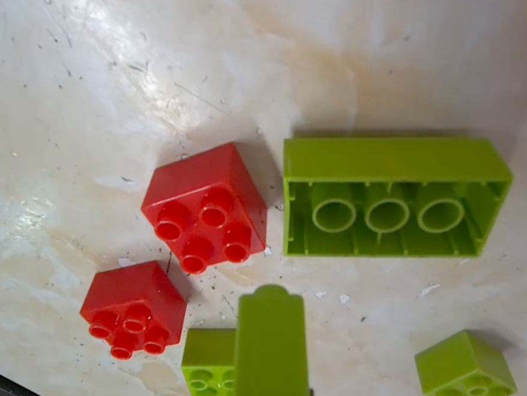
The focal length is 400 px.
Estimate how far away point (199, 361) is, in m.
0.193
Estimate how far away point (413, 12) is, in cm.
10.9
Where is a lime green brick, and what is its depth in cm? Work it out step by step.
Position in the image: (393, 195)
Endpoints: (285, 197), (505, 197)
Span in pixels = 505 - 285 = 220 px
True span ≈ 6.4 cm
Distance = focal length · true span / span in pixels = 400 · 6.4 / 220 = 11.6 cm
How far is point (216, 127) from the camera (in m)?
0.132
